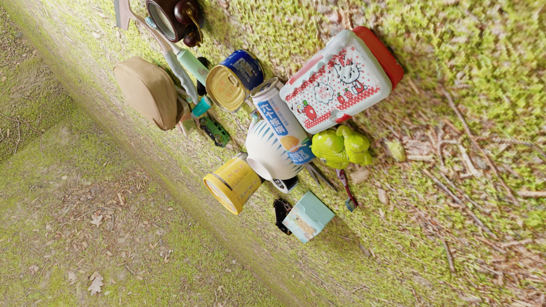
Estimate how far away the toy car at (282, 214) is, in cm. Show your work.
Edges: (282, 198), (282, 231)
Physical size ≈ 8.5 cm
Size in the image = 231 - 198 = 33 px
Focal length ≈ 390 px
Depth = focal length · physical size / size in the image = 390 · 8.5 / 33 = 100.5 cm
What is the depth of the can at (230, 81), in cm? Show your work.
Edges: (254, 56), (213, 102)
Physical size ≈ 10.2 cm
Size in the image = √((254 - 213)² + (102 - 56)²) = 62 px
Depth = focal length · physical size / size in the image = 390 · 10.2 / 62 = 64.2 cm
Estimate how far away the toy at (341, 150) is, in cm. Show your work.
Edges: (310, 146), (369, 146)
Physical size ≈ 8.4 cm
Size in the image = 369 - 310 = 59 px
Depth = focal length · physical size / size in the image = 390 · 8.4 / 59 = 55.5 cm
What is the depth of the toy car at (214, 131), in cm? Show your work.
Edges: (201, 116), (226, 144)
Physical size ≈ 8.9 cm
Size in the image = √((226 - 201)² + (144 - 116)²) = 38 px
Depth = focal length · physical size / size in the image = 390 · 8.9 / 38 = 91.3 cm
